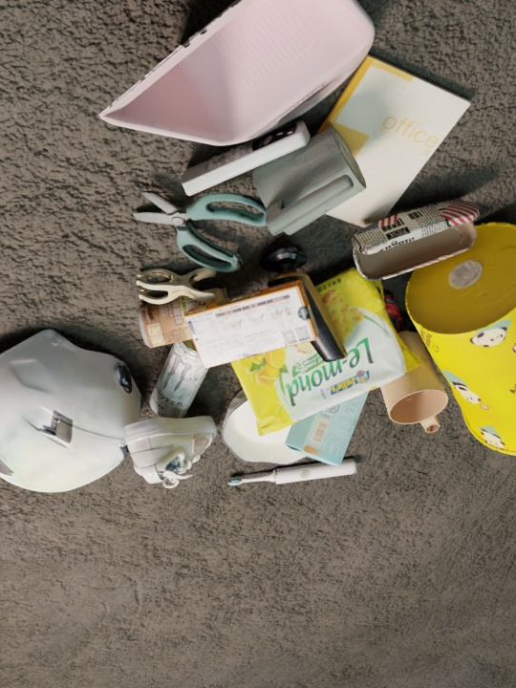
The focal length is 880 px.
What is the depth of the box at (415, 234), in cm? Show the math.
Edges: (353, 257), (479, 214)
Physical span parallel to the image plane ≈ 16.5 cm
Span in pixels = √((479 − 353)² + (257 − 214)²) = 133 px
Depth = focal length × physical span / span in pixels = 880 × 16.5 / 133 = 109.2 cm
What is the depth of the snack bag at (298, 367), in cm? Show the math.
Edges: (240, 386), (388, 316)
Physical span parallel to the image plane ≈ 22.0 cm
Span in pixels = √((388 − 240)² + (386 − 316)²) = 164 px
Depth = focal length × physical span / span in pixels = 880 × 22.0 / 164 = 118.0 cm
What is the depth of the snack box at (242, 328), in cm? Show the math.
Edges: (193, 341), (308, 307)
Physical span parallel to the image plane ≈ 14.9 cm
Span in pixels = √((308 − 193)² + (341 − 307)²) = 120 px
Depth = focal length × physical span / span in pixels = 880 × 14.9 / 120 = 109.3 cm
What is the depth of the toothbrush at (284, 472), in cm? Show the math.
Edges: (228, 483), (357, 465)
Physical span parallel to the image plane ≈ 22.2 cm
Span in pixels = √((357 − 228)² + (483 − 465)²) = 130 px
Depth = focal length × physical span / span in pixels = 880 × 22.2 / 130 = 150.3 cm
